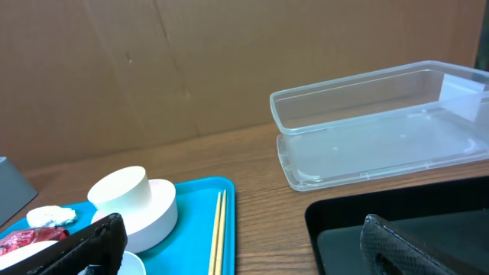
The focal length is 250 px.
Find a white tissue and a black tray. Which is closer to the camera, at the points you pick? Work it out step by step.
White tissue: pixel (51, 216), depth ~ 41.7 cm
Black tray: pixel (437, 210), depth ~ 28.8 cm
Depths: 28.8 < 41.7
Answer: black tray
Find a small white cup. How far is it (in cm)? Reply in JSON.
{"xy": [119, 195], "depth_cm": 31.0}
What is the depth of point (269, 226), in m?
0.33
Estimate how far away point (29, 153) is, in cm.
68.2
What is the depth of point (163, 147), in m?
0.65
